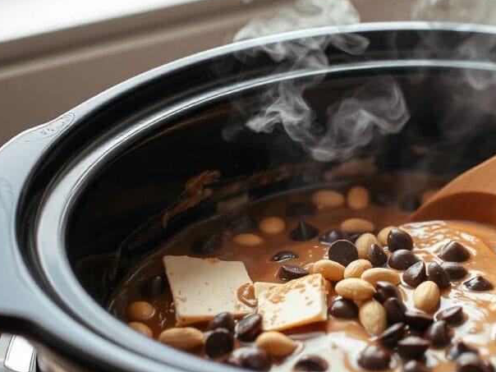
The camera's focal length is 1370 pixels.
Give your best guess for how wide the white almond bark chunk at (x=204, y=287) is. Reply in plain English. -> Roughly 37 mm.
